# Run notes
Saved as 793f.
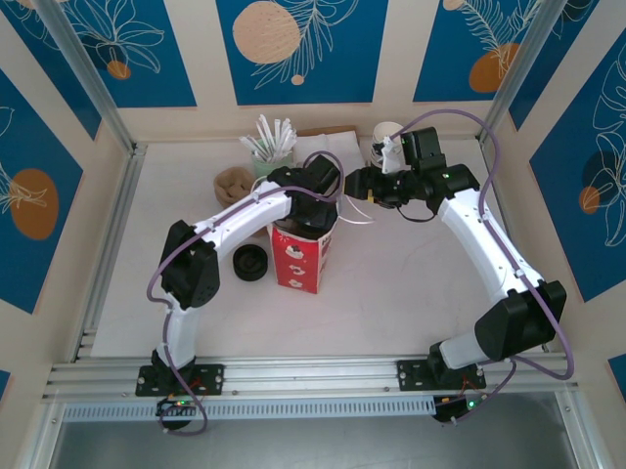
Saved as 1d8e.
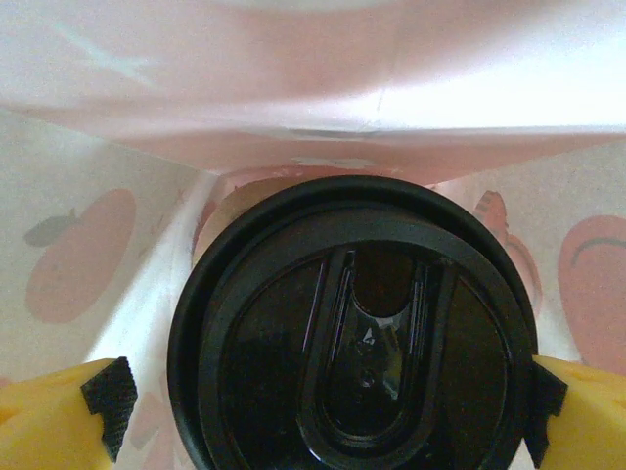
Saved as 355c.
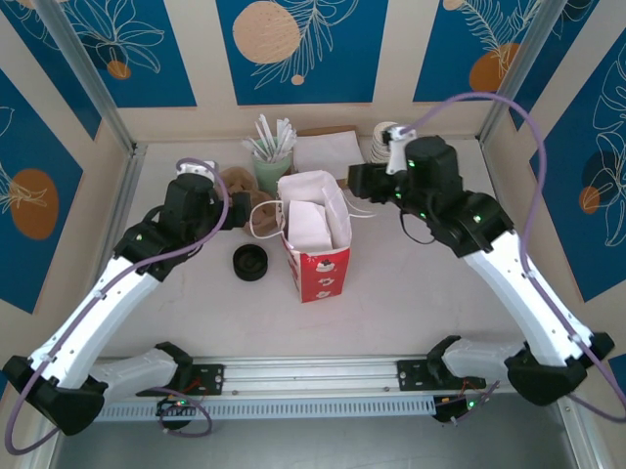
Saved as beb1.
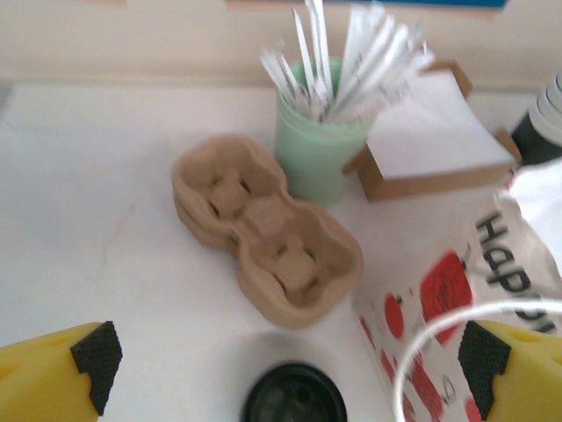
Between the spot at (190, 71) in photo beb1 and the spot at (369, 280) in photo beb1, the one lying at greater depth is the spot at (190, 71) in photo beb1.
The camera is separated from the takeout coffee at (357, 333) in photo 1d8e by 9.7 centimetres.
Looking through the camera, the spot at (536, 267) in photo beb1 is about 15.1 centimetres away.
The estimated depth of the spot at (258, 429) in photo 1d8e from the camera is 9.5 centimetres.
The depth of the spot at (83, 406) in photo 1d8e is 7.7 centimetres.
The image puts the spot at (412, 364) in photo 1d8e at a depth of 9.5 centimetres.
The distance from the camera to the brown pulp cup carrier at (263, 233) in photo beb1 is 33.1 centimetres.
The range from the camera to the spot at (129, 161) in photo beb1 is 46.9 centimetres.
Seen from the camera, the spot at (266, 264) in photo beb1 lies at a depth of 35.2 centimetres.
